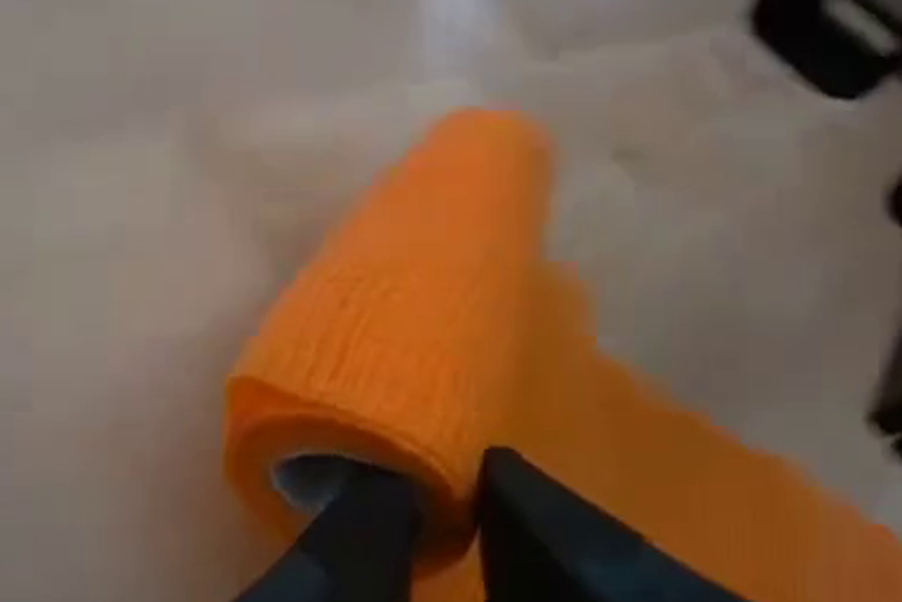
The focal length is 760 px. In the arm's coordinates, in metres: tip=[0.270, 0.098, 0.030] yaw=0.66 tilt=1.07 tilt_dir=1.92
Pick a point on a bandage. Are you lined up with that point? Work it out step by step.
Bandage: pixel (395, 370)
Spot straight below the gripper: (332, 566)
Offset right in the image ~ -0.013 m, after correcting for the viewing angle (in raw pixels, the point is right of the landing spot)
Offset up in the image ~ 0.011 m
Image right, in the arm's axes = (cos(yaw), sin(yaw)) = (cos(0.66), sin(0.66)) = (0.790, 0.613)
Image up, in the arm's axes = (-sin(yaw), cos(yaw)) = (-0.613, 0.790)
Move = offset right * image right + offset up * image up = -0.013 * (0.790, 0.613) + 0.011 * (-0.613, 0.790) = (-0.017, 0.001) m
New position = tip + move = (0.270, 0.098) + (-0.017, 0.001) = (0.253, 0.099) m
Distance to move = sqrt((-0.017)**2 + 0.001**2) = 0.017 m
Lined up (within 0.02 m)? 0.017 < 0.02, so yes
